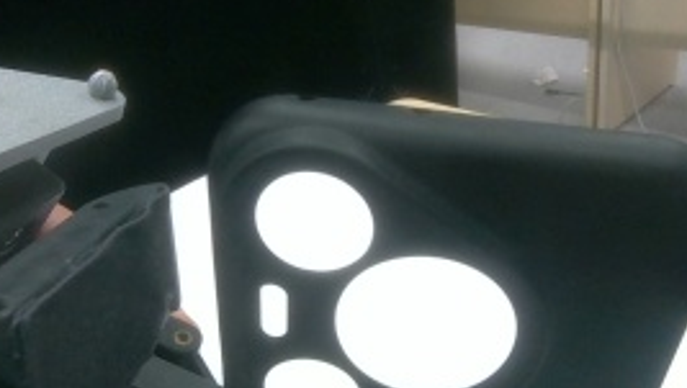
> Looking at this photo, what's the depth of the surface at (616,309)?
Depth: 0.07 m.
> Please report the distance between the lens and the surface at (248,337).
Depth: 0.10 m.
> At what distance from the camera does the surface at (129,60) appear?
Looks like 1.20 m.
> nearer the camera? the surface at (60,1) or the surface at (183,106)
the surface at (60,1)
